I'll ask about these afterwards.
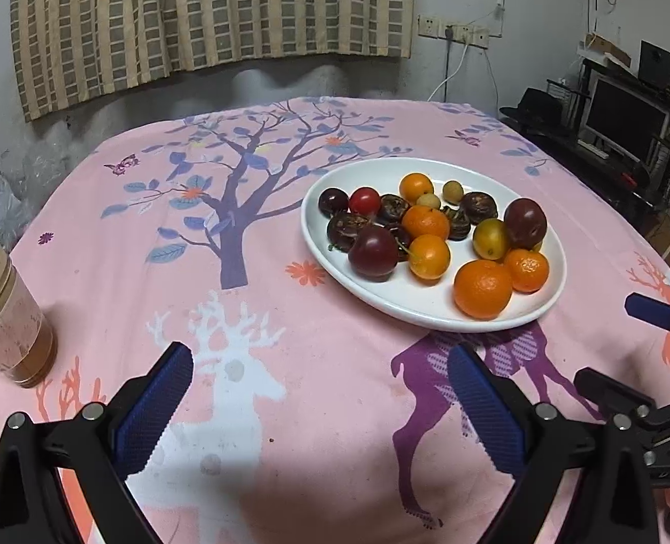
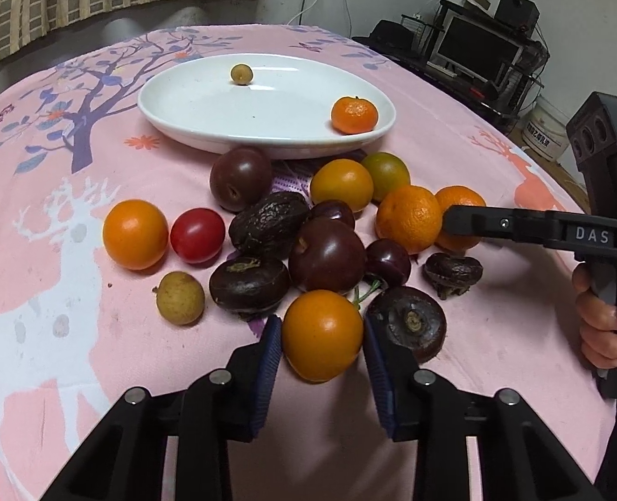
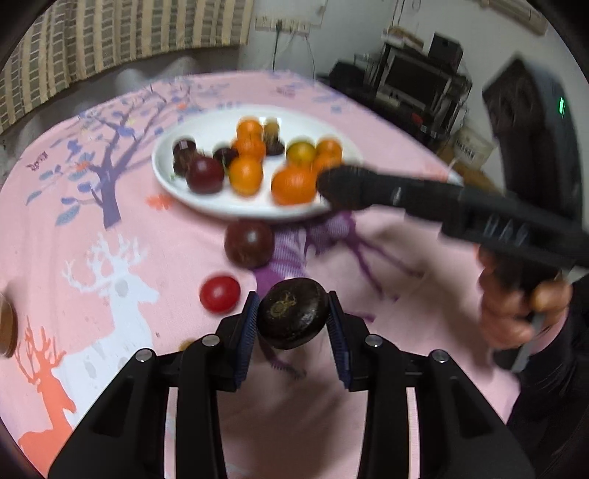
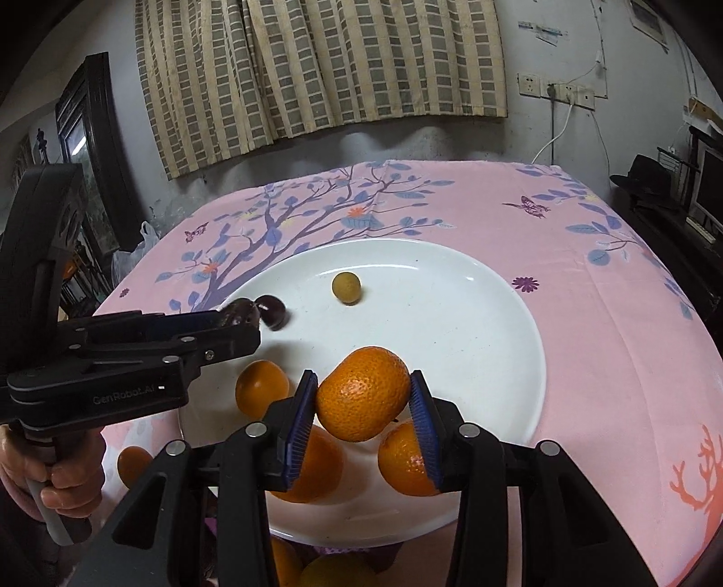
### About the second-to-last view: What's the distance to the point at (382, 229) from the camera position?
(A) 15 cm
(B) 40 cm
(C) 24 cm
C

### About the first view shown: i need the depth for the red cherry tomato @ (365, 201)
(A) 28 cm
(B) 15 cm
A

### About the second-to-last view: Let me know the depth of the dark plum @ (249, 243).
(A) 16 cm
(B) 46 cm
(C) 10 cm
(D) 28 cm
A

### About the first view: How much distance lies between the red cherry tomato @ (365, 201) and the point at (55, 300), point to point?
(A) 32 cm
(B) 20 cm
A

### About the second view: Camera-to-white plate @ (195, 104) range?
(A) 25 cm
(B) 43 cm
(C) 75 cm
A

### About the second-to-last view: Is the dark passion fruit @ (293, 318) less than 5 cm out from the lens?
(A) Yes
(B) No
B

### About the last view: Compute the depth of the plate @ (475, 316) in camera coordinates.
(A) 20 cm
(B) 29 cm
A

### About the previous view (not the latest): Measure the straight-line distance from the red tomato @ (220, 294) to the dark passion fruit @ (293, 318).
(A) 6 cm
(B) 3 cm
A

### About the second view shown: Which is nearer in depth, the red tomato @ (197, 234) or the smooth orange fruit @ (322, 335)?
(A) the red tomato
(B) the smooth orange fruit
B

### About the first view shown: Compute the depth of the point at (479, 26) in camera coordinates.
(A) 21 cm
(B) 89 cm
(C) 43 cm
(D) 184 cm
B

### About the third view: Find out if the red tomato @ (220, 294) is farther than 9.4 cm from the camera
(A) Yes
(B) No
A

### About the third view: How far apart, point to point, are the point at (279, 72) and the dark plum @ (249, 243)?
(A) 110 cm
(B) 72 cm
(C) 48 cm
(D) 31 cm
B

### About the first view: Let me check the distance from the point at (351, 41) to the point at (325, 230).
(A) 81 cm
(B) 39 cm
A

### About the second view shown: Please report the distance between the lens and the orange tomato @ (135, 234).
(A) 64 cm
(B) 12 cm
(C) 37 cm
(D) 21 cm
B

